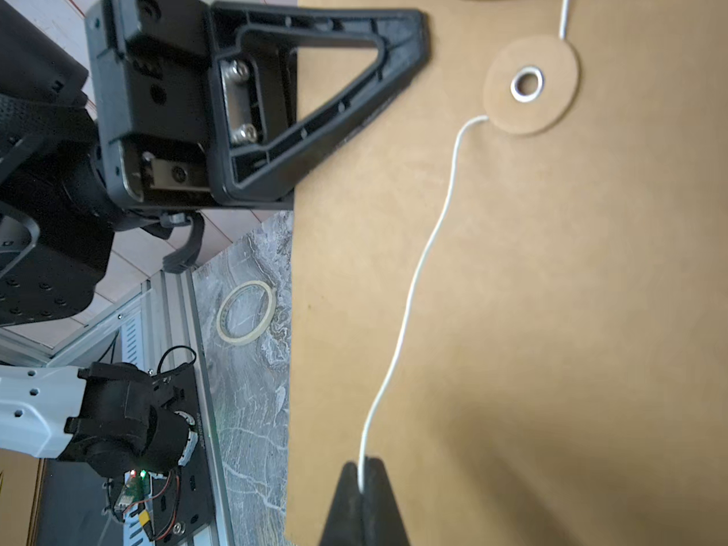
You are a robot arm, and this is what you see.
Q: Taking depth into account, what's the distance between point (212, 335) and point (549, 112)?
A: 0.548 m
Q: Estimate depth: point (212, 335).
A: 0.560 m
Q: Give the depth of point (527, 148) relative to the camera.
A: 0.101 m
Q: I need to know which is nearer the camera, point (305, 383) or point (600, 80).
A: point (600, 80)
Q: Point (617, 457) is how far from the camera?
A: 0.095 m
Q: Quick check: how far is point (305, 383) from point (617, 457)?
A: 0.104 m
